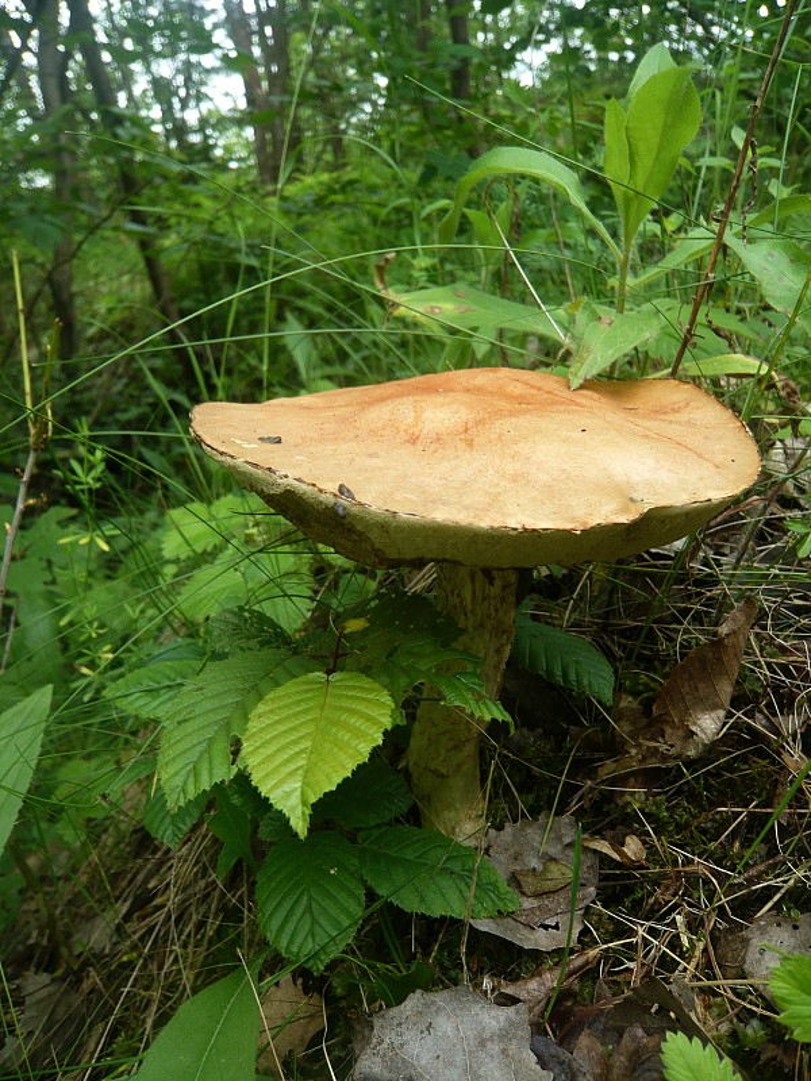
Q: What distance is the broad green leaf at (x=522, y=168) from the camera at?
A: 28.6 centimetres
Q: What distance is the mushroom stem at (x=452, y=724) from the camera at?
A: 28.4 centimetres
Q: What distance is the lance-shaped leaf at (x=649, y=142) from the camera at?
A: 28.1 centimetres
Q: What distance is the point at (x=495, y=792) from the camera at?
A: 30.6 centimetres
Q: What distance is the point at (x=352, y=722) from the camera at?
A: 22.5 centimetres
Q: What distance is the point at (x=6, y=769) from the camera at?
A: 30.3 centimetres
